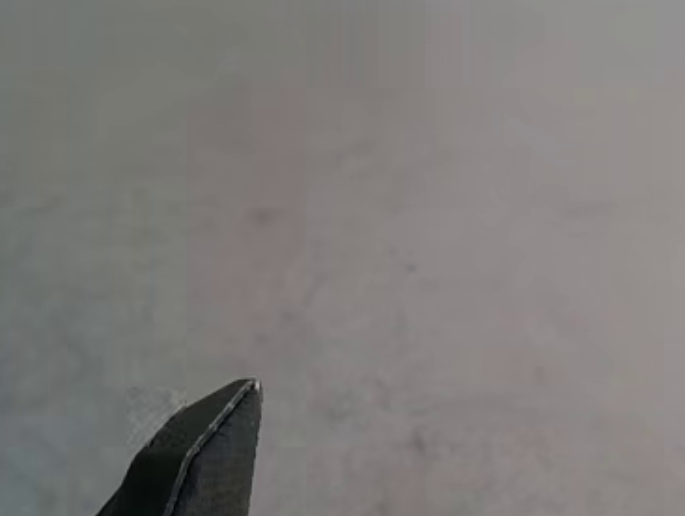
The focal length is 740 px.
### Quick one: depth of the spot at (146,503)?
around 7.5 cm

### Which of the spot at (426,425) and the spot at (172,460) is the camera farther from?
the spot at (426,425)

### What is the depth value of the spot at (486,477)?
around 16.0 cm

### Judging by depth only, is the spot at (236,316) nearer to the viewer than the spot at (570,444)? Write 1 for yes and 0 for no.
0

### How far is the spot at (236,316) to the spot at (172,460)?
around 11.1 cm

### the depth at the spot at (366,242)?
around 20.4 cm

### dist the spot at (426,425) to the spot at (366,242)?
around 5.7 cm

